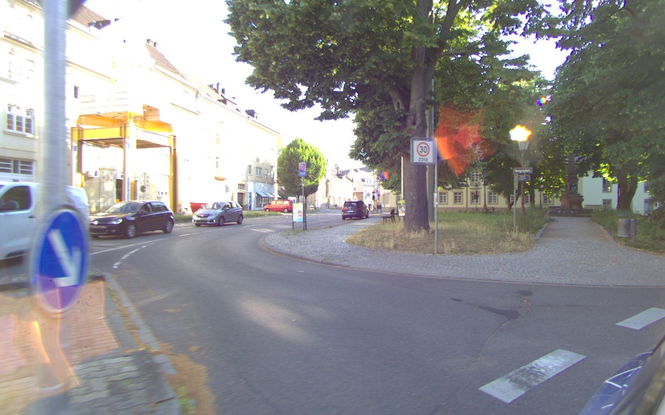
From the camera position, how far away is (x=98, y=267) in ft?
23.8

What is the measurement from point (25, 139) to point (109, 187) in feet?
25.3

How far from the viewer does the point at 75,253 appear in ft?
31.2

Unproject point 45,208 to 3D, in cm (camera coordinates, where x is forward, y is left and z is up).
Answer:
(644, 515, -2)

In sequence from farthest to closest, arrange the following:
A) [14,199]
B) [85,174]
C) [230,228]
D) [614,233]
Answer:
[85,174] → [230,228] → [614,233] → [14,199]

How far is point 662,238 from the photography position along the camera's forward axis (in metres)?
12.3

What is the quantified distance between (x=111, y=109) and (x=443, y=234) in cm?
2446

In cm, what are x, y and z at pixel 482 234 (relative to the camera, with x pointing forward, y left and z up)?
(1179, -476, -80)

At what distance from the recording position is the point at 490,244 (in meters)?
10.4

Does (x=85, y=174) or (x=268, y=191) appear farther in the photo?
(x=268, y=191)

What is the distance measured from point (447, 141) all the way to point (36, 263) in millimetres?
18718

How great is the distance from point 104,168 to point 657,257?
118 feet

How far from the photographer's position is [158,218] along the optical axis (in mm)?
15762

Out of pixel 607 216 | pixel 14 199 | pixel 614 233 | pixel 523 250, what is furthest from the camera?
pixel 607 216

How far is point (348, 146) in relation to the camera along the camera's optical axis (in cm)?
2461

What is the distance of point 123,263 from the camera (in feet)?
26.6

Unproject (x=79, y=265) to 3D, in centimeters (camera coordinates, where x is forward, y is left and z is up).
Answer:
(784, 548, -121)

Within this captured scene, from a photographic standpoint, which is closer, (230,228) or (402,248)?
(402,248)

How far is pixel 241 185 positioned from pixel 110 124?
30.2 meters

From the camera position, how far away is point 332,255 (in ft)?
31.8

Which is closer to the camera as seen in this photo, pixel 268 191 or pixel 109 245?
pixel 109 245

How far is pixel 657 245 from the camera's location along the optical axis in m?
11.4

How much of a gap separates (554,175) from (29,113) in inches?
2012
